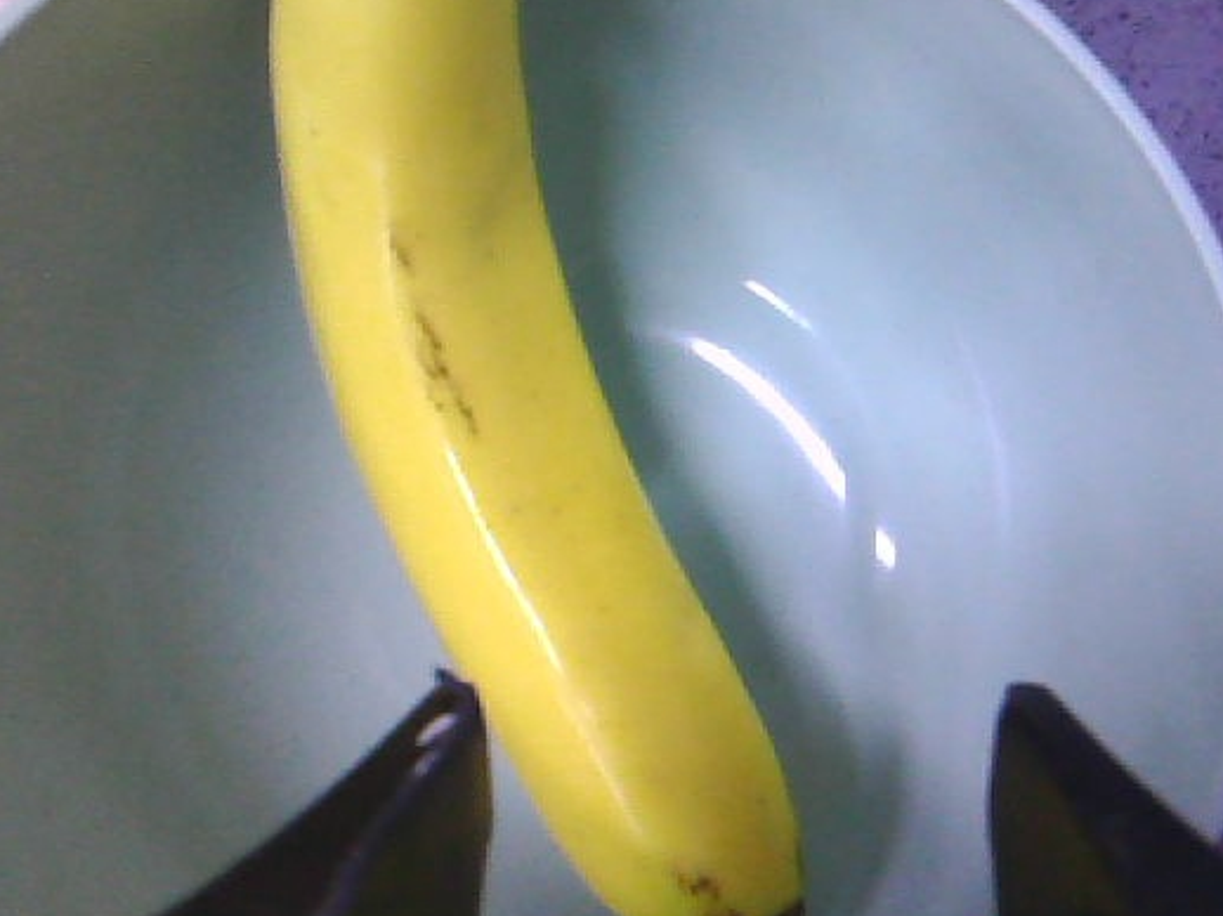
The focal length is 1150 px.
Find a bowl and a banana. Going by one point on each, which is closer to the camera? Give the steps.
Bowl: pixel (917, 326), depth ≈ 22.3 cm
Banana: pixel (556, 591), depth ≈ 18.0 cm
Comparison: 18.0 < 22.3
Answer: banana
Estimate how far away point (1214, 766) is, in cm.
15.1
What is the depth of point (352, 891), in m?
0.083
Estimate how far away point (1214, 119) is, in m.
0.297
